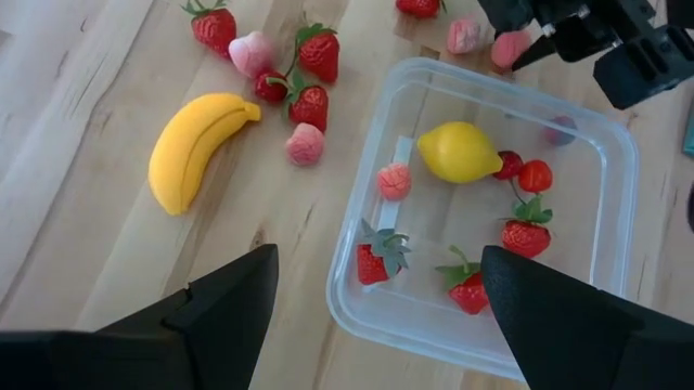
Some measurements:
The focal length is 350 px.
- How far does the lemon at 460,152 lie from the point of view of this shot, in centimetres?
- 23.9cm.
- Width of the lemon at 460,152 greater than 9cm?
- No.
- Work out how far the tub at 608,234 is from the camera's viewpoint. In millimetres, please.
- 282mm.
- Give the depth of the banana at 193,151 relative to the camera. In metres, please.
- 0.232m.
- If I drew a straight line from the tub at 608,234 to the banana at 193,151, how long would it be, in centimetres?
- 32.4cm.
